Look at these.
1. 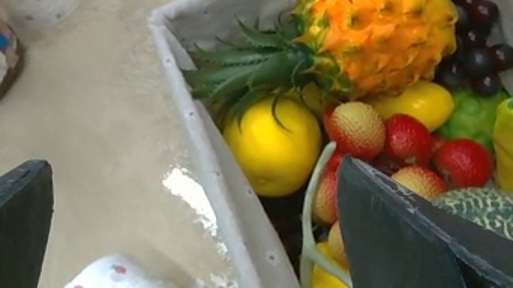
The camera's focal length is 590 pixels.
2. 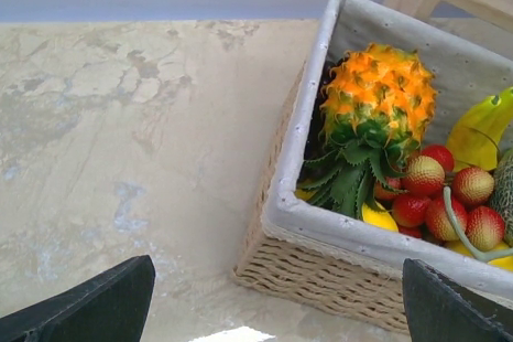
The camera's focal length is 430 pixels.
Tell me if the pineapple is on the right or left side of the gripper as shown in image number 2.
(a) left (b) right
(b)

